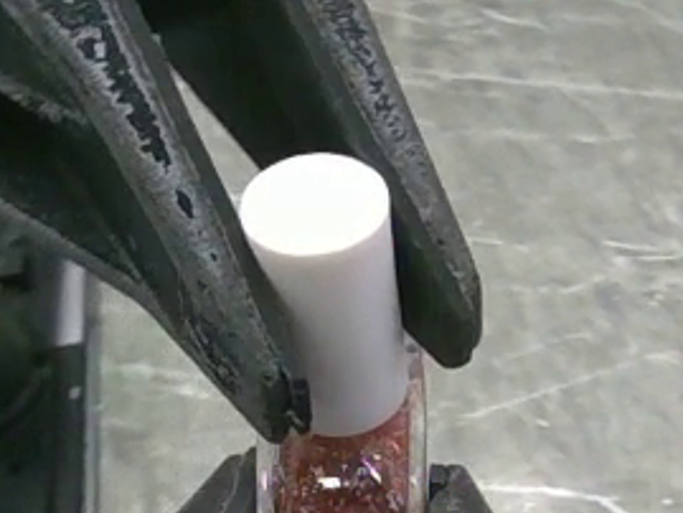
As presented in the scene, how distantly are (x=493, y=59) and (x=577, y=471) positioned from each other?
25.0cm

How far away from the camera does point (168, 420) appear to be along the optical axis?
512mm

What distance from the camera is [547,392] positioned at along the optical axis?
0.484m

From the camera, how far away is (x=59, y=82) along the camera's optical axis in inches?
4.48

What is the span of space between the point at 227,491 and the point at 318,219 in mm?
39

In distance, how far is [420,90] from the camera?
60.6cm

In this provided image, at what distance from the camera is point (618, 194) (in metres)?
0.542

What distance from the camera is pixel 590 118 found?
0.573 meters

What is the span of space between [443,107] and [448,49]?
43 millimetres

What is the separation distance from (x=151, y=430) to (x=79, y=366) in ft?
0.164

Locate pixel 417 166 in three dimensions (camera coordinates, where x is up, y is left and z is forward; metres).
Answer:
(0.010, -0.008, 0.120)

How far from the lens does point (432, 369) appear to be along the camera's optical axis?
500 mm

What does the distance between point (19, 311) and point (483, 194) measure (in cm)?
23.5

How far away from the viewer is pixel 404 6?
2.127ft

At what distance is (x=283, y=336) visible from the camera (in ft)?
0.381

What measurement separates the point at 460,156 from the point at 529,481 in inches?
7.34

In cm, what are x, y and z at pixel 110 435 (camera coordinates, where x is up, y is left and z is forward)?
(-8.4, 10.7, 51.2)

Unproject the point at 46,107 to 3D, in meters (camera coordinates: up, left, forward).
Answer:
(0.016, 0.033, 0.127)
